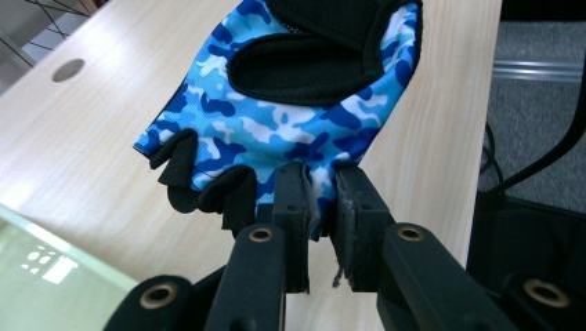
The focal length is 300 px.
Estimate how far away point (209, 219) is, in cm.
23.7
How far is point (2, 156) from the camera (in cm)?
33.9
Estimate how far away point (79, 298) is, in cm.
22.1
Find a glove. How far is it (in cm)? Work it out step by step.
Position in the image: (285, 98)
Endpoints: (206, 42), (364, 151)
Size in pixels = √((364 - 206)² + (151 - 42)²) = 192 px
Real size ≈ 6.7 cm
Distance = focal length × real size / size in pixels = 300 × 6.7 / 192 = 10.5 cm
